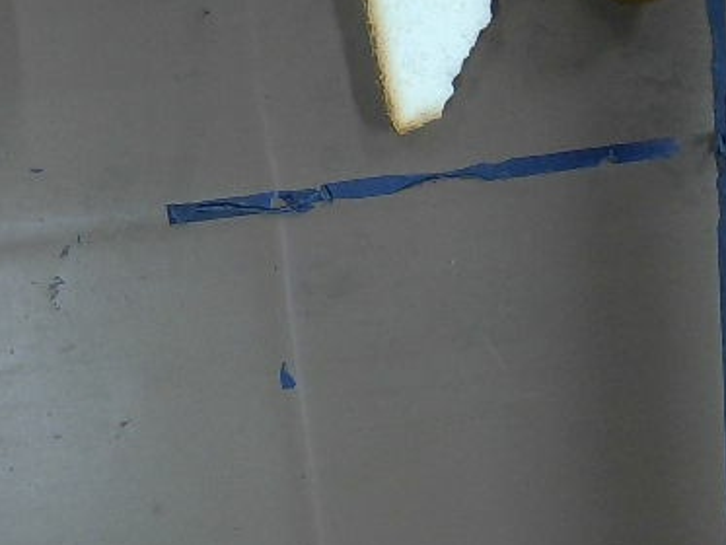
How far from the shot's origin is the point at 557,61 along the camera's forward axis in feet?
1.54

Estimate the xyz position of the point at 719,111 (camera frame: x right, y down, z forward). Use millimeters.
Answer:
(180, -82, 484)

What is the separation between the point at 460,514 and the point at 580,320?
4.95 inches

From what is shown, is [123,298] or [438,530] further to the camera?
[438,530]

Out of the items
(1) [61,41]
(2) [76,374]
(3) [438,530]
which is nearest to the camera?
(1) [61,41]

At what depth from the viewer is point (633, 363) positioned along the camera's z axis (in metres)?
0.50

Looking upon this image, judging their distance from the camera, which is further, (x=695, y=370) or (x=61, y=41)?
(x=695, y=370)

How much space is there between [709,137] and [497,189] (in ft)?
0.36

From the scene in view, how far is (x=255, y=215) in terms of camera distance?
1.530 feet

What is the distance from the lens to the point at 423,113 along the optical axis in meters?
0.46

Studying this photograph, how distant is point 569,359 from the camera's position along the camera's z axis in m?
0.50

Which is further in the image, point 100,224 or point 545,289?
point 545,289

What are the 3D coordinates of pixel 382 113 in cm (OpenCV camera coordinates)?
(0.9, -8.1, 46.5)

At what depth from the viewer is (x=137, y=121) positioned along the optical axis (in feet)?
1.48

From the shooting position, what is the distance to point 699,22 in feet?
1.56

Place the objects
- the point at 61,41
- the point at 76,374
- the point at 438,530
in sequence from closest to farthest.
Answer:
the point at 61,41 < the point at 76,374 < the point at 438,530

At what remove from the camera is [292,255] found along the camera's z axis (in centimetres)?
47.2

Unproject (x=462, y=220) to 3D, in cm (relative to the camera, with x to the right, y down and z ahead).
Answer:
(5.1, -2.7, 47.9)

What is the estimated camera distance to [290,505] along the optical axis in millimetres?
495

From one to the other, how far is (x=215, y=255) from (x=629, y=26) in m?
0.24

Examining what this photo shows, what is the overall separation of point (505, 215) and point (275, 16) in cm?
15.5

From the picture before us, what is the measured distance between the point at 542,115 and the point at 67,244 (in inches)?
9.95

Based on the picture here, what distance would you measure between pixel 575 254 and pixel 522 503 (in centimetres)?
14.1
